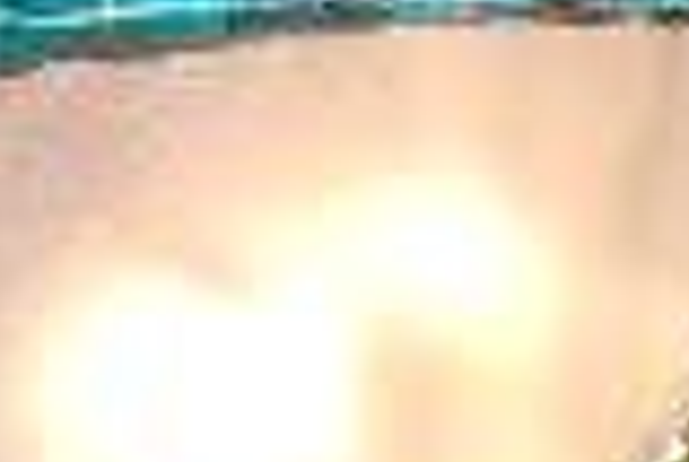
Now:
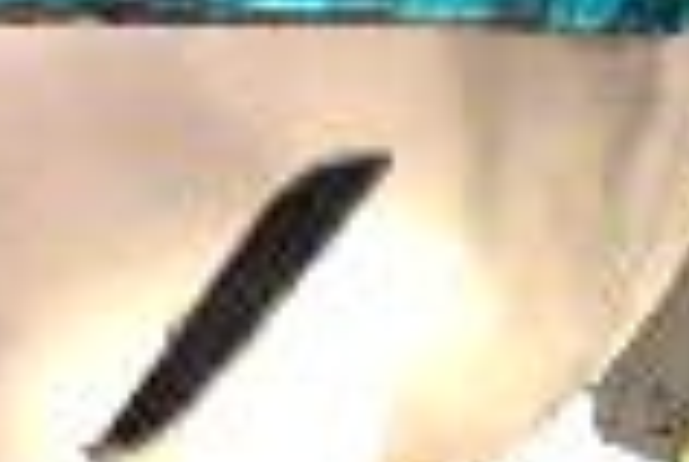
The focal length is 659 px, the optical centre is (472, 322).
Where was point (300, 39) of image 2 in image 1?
[247, 59]
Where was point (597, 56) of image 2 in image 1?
out of view
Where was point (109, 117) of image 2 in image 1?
out of view
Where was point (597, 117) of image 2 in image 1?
out of view
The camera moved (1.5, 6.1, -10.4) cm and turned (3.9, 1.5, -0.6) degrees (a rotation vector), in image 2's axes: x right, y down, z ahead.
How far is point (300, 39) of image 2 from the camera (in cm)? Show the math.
Same point in image 1: (247, 59)
Lens distortion: too large to triangulate
Depth ≈ 23.3 cm
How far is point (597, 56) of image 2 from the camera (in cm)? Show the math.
Same point in image 1: out of view, so can't triangulate
Depth ≈ 37.4 cm
